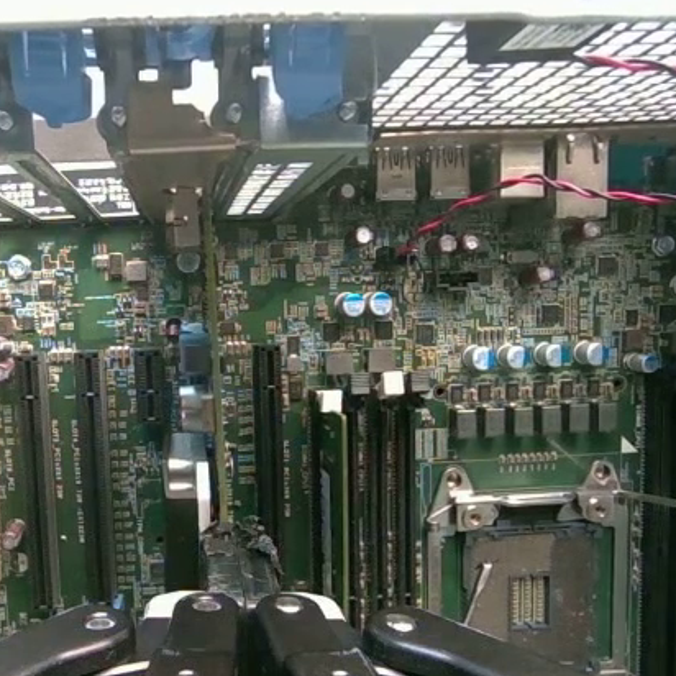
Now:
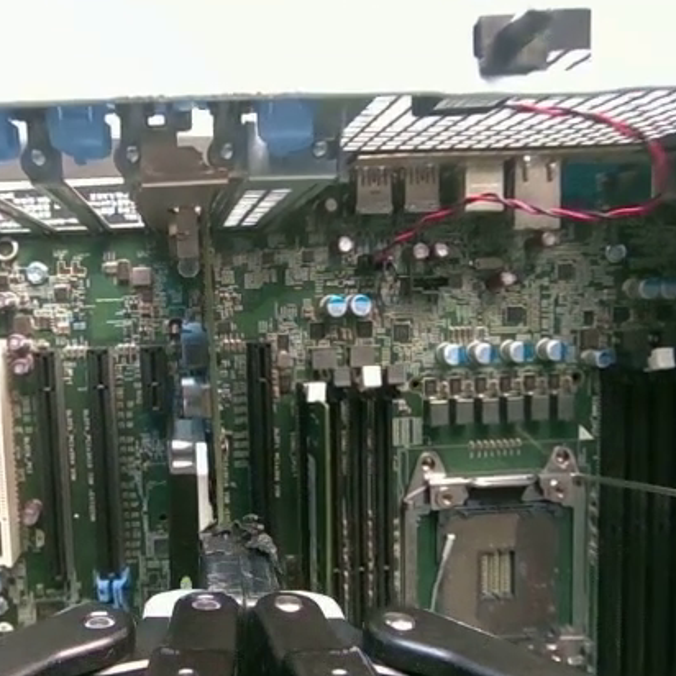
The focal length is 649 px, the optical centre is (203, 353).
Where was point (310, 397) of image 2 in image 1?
[325, 407]
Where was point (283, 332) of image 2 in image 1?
[293, 333]
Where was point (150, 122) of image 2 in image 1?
[140, 77]
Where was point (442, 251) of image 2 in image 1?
[471, 244]
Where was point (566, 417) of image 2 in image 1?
[608, 428]
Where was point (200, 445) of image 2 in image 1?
[202, 464]
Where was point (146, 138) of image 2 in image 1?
[136, 96]
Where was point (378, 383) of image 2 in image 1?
[400, 390]
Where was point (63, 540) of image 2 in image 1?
[48, 564]
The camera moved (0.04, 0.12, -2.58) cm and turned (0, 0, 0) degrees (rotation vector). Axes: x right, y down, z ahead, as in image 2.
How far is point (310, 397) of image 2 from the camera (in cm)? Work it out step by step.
In image 1: (325, 407)
Lens distortion: small
Without the rotation = (325, 407) rotated by (0, 0, 0) degrees = (325, 407)
Parallax in x = 325 - 310 = 15 px
Pixels from centre = 325 - 203 = 122 px
Depth = (focal length × move right - pixels from centre × move ahead) / parallax = (649 × 0.04 - 122 × (-2.58)) / 15 = (25.96 - (-314.76)) / 15 = 340.72 / 15 = 22.7 cm
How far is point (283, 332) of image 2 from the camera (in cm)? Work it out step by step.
In image 1: (293, 333)
Lens distortion: small
Without the rotation = (293, 333) rotated by (0, 0, 0) degrees = (293, 333)
Parallax in x = 293 - 283 = 10 px
Pixels from centre = 293 - 203 = 90 px
Depth = (focal length × move right - pixels from centre × move ahead) / parallax = (649 × 0.04 - 90 × (-2.58)) / 10 = (25.96 - (-232.2)) / 10 = 258.16 / 10 = 25.8 cm
